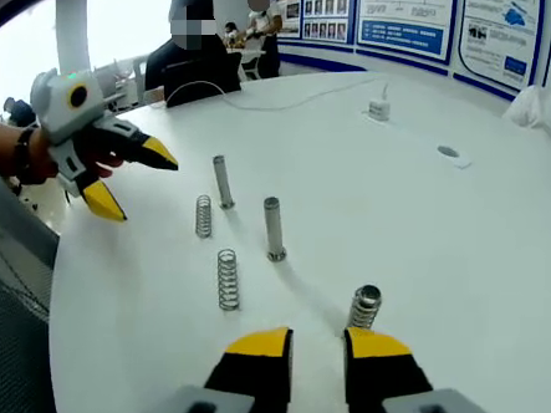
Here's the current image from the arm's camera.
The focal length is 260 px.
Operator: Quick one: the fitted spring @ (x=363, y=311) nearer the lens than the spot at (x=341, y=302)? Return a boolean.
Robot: true
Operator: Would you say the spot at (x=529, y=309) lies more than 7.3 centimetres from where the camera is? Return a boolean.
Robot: true
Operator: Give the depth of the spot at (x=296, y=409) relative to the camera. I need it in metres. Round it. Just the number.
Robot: 0.12
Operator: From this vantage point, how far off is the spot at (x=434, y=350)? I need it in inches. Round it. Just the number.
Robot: 5
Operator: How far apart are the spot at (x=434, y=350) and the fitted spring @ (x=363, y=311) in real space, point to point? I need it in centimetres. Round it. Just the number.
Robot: 8
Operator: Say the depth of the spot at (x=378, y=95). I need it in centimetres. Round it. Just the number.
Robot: 66
